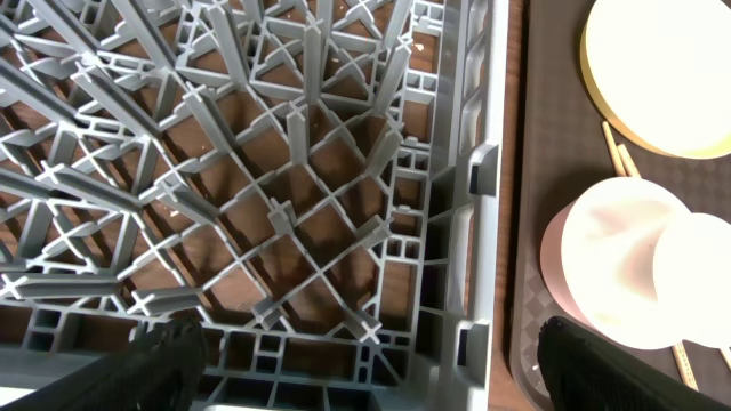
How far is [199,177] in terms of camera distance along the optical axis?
266mm

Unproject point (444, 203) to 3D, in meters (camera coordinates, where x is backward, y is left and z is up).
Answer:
(-0.260, -0.053, 0.002)

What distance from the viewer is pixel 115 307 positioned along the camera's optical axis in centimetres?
24.1

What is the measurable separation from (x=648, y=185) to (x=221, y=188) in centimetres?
30.9

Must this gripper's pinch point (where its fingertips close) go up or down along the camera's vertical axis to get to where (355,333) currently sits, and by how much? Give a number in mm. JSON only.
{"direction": "down", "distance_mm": 51}

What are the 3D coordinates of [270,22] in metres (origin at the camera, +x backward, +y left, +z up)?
(-0.288, 0.077, 0.143)

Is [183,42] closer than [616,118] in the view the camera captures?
Yes

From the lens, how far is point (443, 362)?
212 mm

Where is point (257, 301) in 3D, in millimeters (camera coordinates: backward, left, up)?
(-257, 77, -67)

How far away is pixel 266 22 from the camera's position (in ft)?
0.941

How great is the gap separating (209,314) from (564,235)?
246 mm

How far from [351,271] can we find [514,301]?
130 mm

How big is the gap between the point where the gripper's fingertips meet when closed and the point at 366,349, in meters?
0.173

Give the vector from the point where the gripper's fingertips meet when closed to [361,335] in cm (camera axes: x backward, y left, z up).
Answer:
(-14.7, 0.4, -5.1)

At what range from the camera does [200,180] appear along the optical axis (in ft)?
0.874

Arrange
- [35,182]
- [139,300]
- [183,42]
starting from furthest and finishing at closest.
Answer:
[183,42], [35,182], [139,300]

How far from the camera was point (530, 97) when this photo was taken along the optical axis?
1.066 ft

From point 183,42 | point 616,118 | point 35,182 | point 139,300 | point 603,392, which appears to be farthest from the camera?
point 616,118

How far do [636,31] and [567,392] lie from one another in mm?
389

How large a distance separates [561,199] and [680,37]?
20.5 centimetres

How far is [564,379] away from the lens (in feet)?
0.275

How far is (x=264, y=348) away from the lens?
0.247 meters

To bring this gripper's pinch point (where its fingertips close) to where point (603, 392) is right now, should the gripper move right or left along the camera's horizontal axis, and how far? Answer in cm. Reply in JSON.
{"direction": "right", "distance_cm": 4.6}

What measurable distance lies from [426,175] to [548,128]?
129 millimetres

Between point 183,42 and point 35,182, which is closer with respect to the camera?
point 35,182

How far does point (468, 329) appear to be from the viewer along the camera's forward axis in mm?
199
